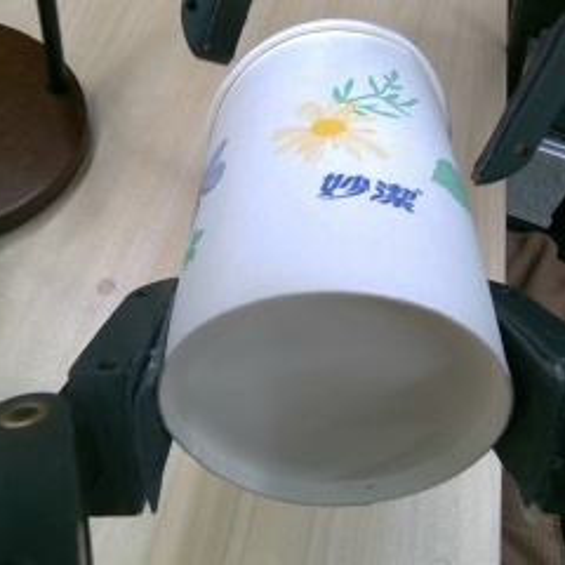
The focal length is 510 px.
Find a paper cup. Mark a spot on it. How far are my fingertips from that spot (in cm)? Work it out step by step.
Where the fingertips would meet: pixel (317, 316), depth ≈ 11.4 cm
Paper cup: pixel (337, 389), depth ≈ 6.9 cm
Ahead = object depth − fingertip depth = 6.9 − 11.4 = -4.5 cm
Right of the fingertips ≈ -0.1 cm
Down from the fingertips ≈ 0.7 cm
Distance = √(ahead² + right² + down²) = √((-4.5)² + (-0.1)² + 0.7²) = 4.6 cm
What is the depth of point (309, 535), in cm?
15.4
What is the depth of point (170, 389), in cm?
7.1
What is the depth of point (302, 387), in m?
0.069
